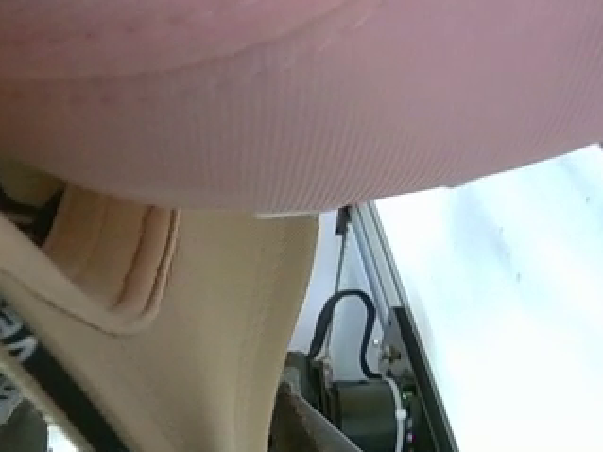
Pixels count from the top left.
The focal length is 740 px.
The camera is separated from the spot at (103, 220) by 0.089 m.
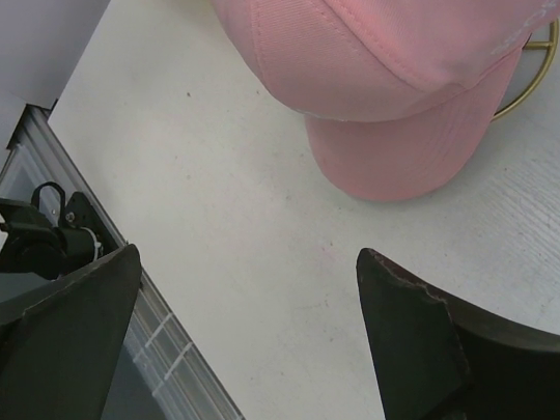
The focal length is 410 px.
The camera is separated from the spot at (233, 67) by 0.475 m.
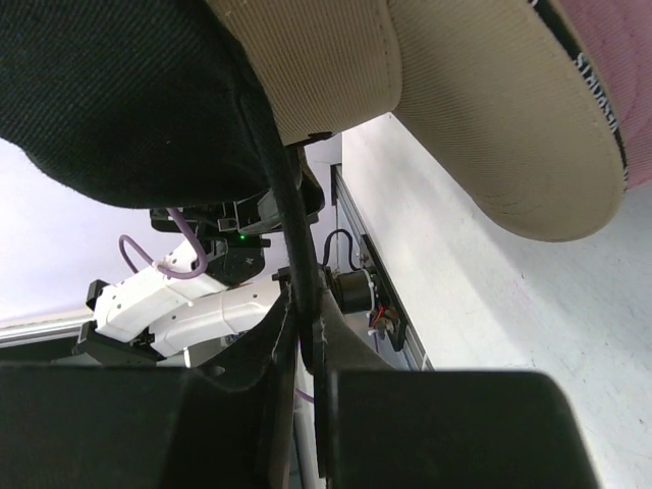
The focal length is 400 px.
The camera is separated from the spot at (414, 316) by 0.477 m.
